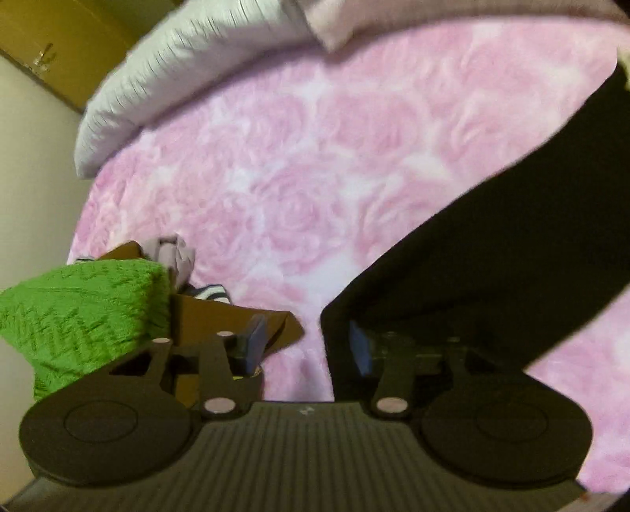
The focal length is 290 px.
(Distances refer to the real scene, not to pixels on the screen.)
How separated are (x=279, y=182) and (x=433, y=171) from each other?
16.0 cm

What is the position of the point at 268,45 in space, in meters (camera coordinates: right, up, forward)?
(-0.061, 0.311, 0.364)

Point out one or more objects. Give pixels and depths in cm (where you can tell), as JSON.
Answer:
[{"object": "black garment", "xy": [491, 244]}, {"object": "pink rose-patterned bedspread", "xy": [315, 157], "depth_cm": 30.1}, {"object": "brown box", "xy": [212, 315], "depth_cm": 25.5}, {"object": "white pillow", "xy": [177, 71], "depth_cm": 38.6}]

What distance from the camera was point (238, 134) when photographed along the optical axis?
0.377 metres

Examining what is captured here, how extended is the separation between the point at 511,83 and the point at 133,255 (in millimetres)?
483

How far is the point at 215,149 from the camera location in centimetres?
38.7

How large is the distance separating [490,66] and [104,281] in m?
0.471

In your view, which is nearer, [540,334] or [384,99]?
[540,334]

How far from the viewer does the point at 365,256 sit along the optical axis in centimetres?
23.7

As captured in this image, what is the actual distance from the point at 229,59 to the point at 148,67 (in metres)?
0.150

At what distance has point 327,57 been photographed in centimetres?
36.2

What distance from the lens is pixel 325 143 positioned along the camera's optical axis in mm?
303

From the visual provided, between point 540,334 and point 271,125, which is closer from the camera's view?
point 540,334

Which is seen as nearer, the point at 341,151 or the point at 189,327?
the point at 189,327

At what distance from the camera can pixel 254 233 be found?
0.296 metres

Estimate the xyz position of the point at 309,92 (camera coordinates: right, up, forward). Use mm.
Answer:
(1, 209, 348)

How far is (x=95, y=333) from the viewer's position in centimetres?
18.5

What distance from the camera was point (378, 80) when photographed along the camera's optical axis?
305 millimetres
